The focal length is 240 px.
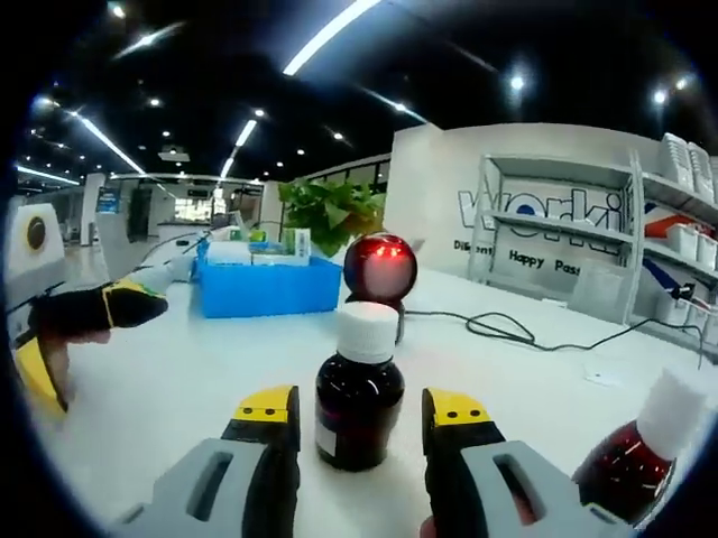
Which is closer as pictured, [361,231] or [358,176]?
[361,231]

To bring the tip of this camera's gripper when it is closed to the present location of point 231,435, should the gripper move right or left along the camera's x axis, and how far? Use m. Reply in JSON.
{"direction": "left", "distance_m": 0.057}

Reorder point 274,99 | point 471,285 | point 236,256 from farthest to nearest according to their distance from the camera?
point 274,99, point 471,285, point 236,256

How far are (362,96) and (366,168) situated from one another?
1941 mm

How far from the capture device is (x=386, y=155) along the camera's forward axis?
4.082m

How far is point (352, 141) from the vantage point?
3.847 metres

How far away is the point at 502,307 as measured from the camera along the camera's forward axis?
550mm

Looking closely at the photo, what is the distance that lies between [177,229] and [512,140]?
539.4 centimetres

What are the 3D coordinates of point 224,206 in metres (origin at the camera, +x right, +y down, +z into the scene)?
(-3.655, -1.773, 5.089)

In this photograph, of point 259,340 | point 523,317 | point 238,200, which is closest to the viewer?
point 259,340

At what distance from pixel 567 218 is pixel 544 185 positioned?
40.5 centimetres

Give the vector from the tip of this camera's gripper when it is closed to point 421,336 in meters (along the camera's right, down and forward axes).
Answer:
(0.065, 0.032, 0.203)

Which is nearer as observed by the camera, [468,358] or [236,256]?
[468,358]

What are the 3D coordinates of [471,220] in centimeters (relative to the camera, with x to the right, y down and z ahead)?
(117.0, -63.5, 246.9)

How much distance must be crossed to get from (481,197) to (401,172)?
1.487 metres

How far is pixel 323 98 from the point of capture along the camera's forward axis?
2.547m

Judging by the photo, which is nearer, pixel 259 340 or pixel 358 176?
pixel 259 340

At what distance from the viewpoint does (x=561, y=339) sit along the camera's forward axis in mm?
346

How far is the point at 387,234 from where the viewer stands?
11.10 inches

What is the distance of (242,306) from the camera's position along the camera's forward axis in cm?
30.0

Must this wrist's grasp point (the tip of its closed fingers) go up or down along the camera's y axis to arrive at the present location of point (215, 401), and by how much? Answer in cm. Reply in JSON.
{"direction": "down", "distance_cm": 4.4}

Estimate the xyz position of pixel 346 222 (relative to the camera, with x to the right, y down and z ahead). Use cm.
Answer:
(-6.0, -14.4, 62.5)

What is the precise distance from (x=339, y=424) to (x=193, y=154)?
267.02 inches

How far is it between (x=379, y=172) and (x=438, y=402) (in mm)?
4497

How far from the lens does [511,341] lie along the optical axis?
0.334 meters

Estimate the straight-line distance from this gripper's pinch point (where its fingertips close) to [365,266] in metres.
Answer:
0.157

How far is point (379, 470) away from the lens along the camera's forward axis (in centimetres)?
11.0
